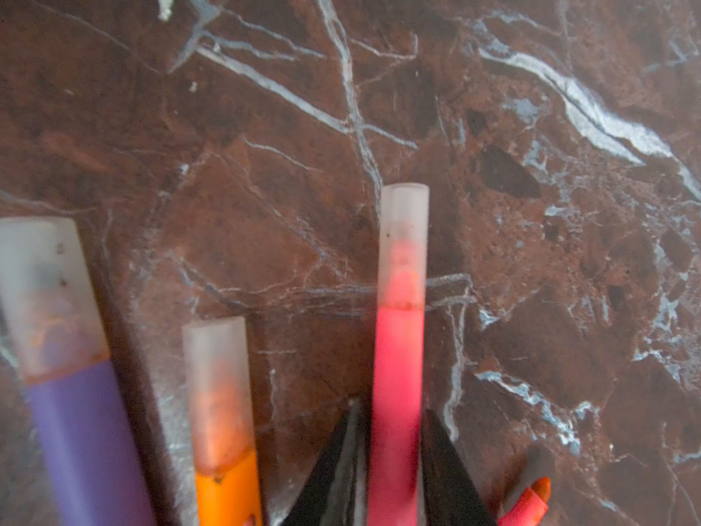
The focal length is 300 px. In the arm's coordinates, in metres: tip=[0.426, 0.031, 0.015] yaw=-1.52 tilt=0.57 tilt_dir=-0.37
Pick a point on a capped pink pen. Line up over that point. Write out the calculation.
Capped pink pen: at (399, 344)
Going straight down, the gripper lands at: (386, 431)
Offset right in the picture ≈ 0.001 m
Offset up in the picture ≈ 0.027 m
Picture right, in the arm's axes = (cos(yaw), sin(yaw)) = (cos(-1.52), sin(-1.52)) = (0.051, -0.999)
Picture up, in the arm's axes = (-sin(yaw), cos(yaw)) = (0.999, 0.051)
Move = offset right × picture right + offset up × picture up = 0.001 × (0.051, -0.999) + 0.027 × (0.999, 0.051) = (0.027, 0.000) m
Goal = tip + move = (0.426, 0.031) + (0.027, 0.000) = (0.453, 0.031) m
Distance to move = √(0.027² + 0.000²) = 0.027 m
Lined up already (within 0.02 m)? 0.027 ≥ 0.02, so no
